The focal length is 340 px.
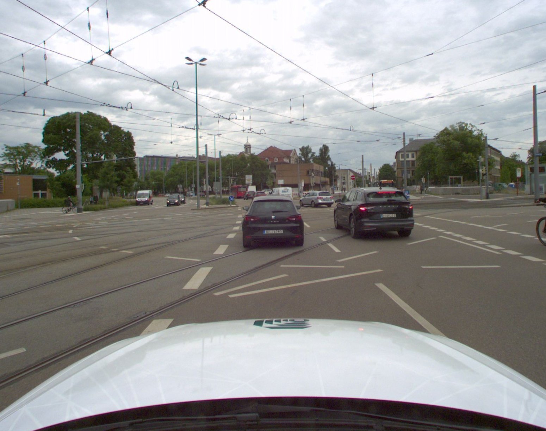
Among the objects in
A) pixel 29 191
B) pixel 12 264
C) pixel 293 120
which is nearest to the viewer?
pixel 12 264

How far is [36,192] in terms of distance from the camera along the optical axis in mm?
56565

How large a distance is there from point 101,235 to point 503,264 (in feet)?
42.0

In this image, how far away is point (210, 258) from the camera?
27.1 ft

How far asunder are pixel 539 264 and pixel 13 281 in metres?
9.82

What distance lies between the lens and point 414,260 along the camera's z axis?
7.23m

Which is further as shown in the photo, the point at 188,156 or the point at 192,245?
the point at 188,156

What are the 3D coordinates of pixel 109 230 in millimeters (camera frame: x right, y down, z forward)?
(-7059, 619, 14958)

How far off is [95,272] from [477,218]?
1557 cm

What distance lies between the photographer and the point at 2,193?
2097 inches

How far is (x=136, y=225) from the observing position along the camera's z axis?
57.1 feet

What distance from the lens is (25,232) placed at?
1538cm

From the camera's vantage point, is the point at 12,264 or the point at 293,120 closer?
the point at 12,264

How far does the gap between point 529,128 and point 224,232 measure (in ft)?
87.3

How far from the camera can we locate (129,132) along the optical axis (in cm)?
7561

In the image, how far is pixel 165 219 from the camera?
67.0 ft

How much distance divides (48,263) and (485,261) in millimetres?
9569

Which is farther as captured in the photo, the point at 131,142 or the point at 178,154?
the point at 131,142

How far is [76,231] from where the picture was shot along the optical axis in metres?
15.1

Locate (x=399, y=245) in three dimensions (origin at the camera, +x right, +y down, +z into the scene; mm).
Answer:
(3372, 762, 9157)

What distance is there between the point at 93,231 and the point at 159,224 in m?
3.12

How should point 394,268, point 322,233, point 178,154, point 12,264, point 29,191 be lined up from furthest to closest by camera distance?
point 29,191, point 178,154, point 322,233, point 12,264, point 394,268

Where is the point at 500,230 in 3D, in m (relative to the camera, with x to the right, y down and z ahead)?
(7.68, 0.46, 11.49)
